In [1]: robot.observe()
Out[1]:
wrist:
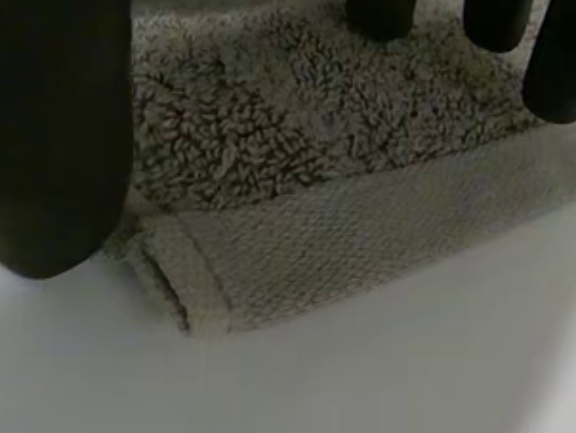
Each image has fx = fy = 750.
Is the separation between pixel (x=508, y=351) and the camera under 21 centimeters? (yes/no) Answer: yes
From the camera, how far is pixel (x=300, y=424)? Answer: 10.6 centimeters
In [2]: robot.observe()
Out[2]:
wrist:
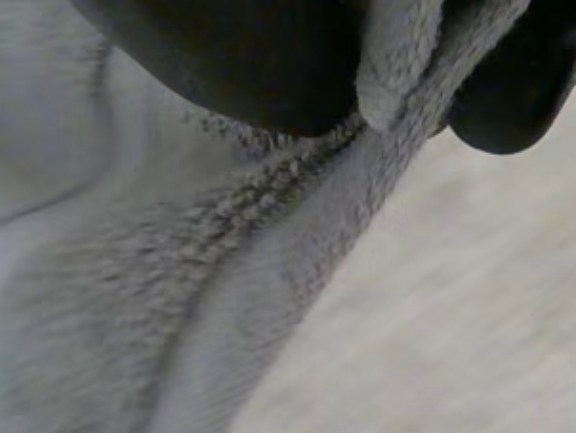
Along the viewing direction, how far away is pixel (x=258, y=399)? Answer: 58.1 centimeters
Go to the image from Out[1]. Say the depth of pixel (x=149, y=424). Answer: 10.1 centimeters
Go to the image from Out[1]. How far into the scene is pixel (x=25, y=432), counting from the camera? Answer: 9.7 centimeters
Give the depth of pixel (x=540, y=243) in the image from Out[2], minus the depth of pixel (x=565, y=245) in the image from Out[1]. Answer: 39.7 centimeters
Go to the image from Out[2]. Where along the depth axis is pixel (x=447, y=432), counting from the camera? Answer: 54.1 centimeters
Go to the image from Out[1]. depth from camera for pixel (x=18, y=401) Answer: 9.9 centimeters
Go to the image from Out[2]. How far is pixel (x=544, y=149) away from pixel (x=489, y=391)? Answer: 18.6 centimeters
